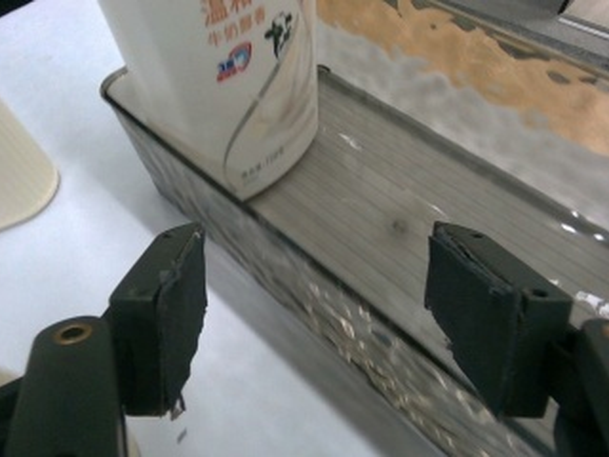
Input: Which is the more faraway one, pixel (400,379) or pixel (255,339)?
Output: pixel (255,339)
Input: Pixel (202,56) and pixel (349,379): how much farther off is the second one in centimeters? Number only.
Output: 3.9
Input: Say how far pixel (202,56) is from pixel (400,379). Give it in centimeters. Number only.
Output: 13.8
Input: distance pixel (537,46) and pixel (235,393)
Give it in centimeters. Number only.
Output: 20.8
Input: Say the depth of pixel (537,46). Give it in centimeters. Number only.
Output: 19.1
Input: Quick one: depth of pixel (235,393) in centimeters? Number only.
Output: 18.8
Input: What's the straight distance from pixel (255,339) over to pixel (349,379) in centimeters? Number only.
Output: 4.8
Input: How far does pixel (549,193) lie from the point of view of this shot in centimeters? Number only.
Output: 23.7
